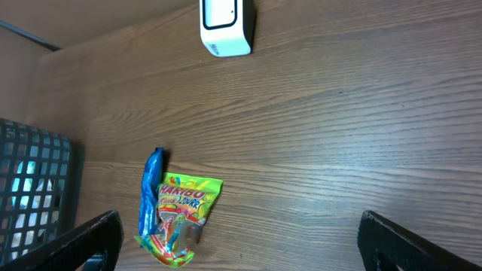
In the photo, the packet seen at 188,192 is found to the left of the gripper.
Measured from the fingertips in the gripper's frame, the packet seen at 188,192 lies 9.2 cm to the left, 20.6 cm down and 28.3 cm forward.
